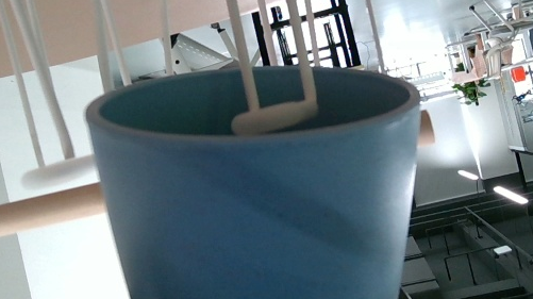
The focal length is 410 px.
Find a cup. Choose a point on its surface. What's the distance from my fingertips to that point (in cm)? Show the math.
Where the fingertips would meet: at (280, 273), depth ≈ 16.4 cm
Cup: at (255, 220), depth ≈ 7.5 cm
Forward = object depth − fingertip depth = 7.5 − 16.4 = -8.9 cm
Right of the fingertips ≈ 0.1 cm
Down from the fingertips ≈ -4.3 cm
Distance = √(forward² + right² + down²) = √((-8.9)² + 0.1² + (-4.3)²) = 9.9 cm
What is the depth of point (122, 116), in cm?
10.3
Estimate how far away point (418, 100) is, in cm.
9.3
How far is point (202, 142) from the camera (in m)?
0.072
